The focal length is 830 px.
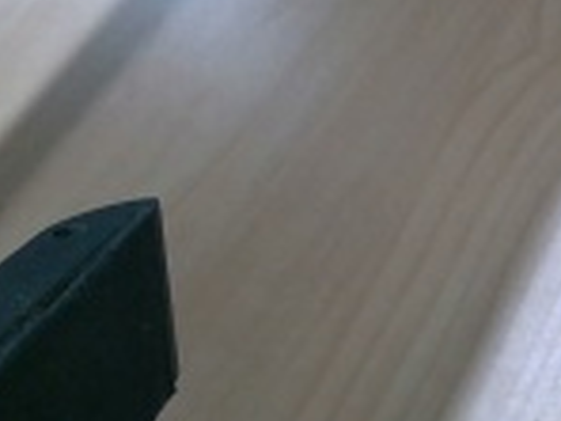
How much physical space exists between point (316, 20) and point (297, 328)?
125mm

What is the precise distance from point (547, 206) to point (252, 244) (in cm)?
9.6

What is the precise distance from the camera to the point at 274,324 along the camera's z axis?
0.259 metres

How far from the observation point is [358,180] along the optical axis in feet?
0.894

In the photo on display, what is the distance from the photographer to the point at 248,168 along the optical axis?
0.291 meters

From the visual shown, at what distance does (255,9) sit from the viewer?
332 millimetres

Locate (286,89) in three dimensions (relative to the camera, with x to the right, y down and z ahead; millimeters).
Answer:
(3, -44, 304)

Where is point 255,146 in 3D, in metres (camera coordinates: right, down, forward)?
(-0.007, -0.023, 0.295)

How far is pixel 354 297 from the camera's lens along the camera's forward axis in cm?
25.3

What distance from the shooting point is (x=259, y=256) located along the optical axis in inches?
10.72

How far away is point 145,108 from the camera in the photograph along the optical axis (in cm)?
32.5

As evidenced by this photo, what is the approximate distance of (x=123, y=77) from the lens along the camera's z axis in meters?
0.338

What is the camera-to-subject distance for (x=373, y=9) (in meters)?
0.311

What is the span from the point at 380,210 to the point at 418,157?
0.022m

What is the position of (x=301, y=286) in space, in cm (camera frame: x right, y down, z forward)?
(0.8, 2.4, 26.2)
